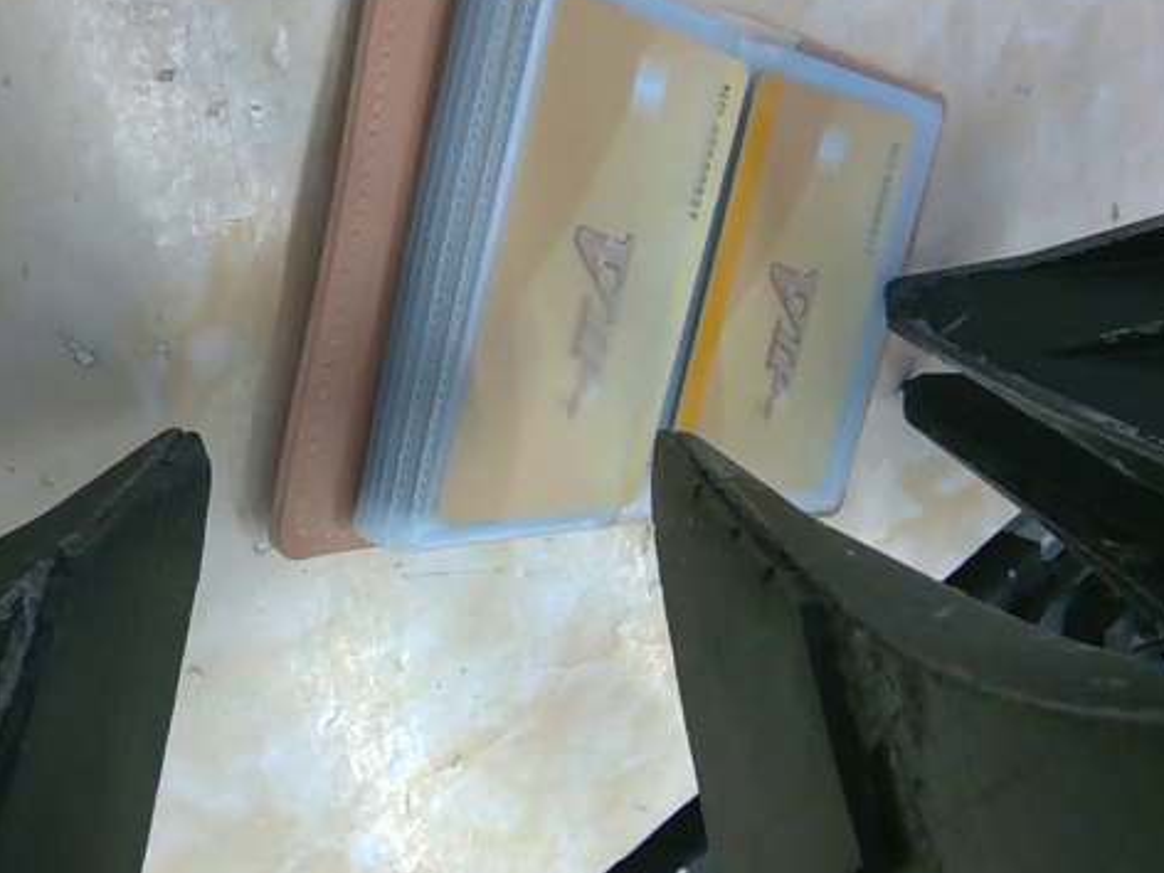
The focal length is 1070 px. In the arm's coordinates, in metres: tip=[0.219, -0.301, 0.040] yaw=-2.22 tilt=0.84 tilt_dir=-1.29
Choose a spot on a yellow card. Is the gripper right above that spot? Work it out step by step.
Yellow card: pixel (615, 186)
Where the gripper would land: (338, 411)
Gap right in the picture ~ 0.047 m
Gap up in the picture ~ 0.034 m
Picture right, in the arm's axes = (cos(yaw), sin(yaw)) = (cos(-2.22), sin(-2.22)) = (-0.605, -0.797)
Picture up, in the arm's axes = (-sin(yaw), cos(yaw)) = (0.797, -0.605)
Move = gap right * picture right + gap up * picture up = 0.047 * (-0.605, -0.797) + 0.034 * (0.797, -0.605) = (-0.001, -0.058) m
Goal = tip + move = (0.219, -0.301) + (-0.001, -0.058) = (0.218, -0.359) m
Length of the move = sqrt((-0.001)**2 + (-0.058)**2) = 0.058 m
Lined up (within 0.02 m)? 0.058 >= 0.02, so no
